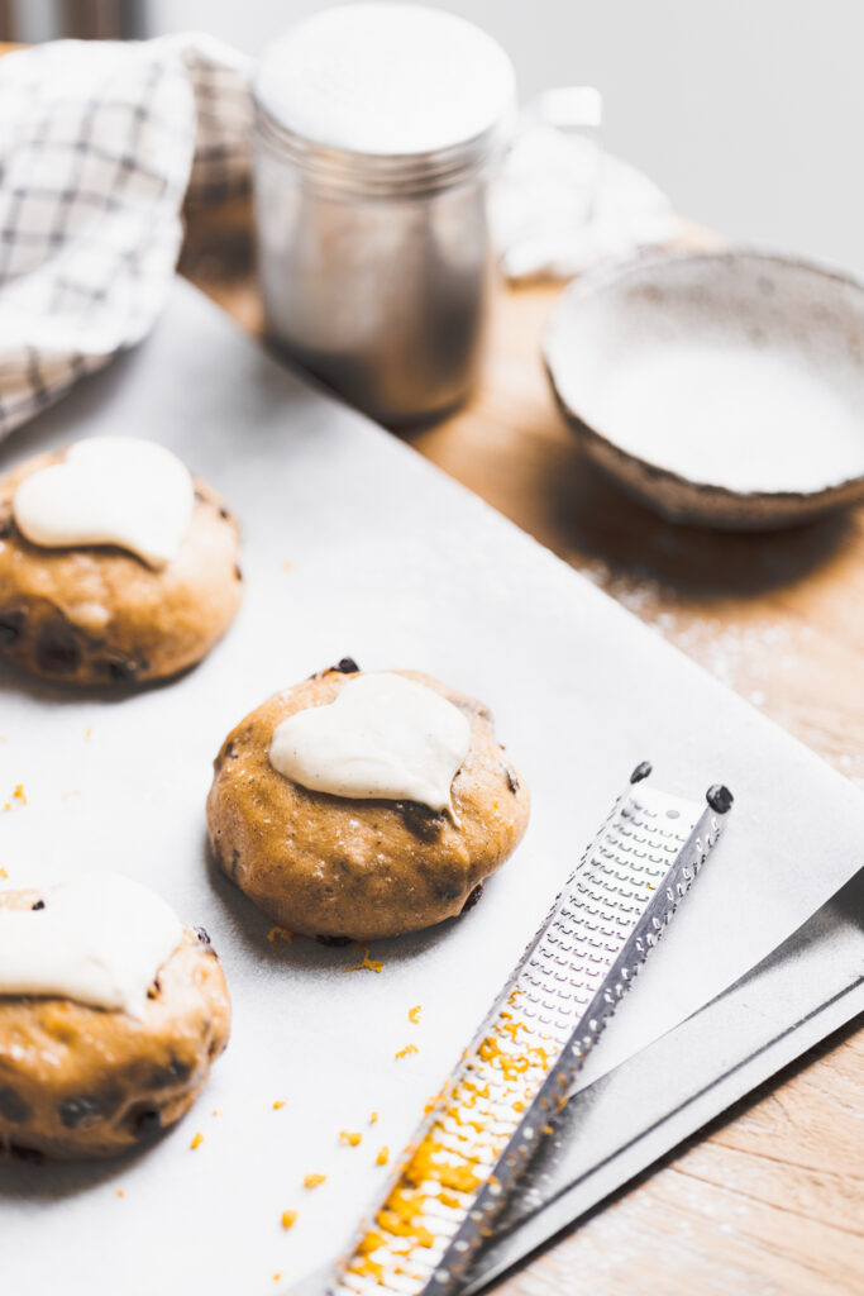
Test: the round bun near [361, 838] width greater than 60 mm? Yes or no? yes
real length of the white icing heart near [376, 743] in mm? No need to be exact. 57 mm
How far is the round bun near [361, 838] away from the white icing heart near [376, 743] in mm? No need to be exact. 28 mm
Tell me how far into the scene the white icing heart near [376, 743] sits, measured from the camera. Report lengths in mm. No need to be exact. 599 mm
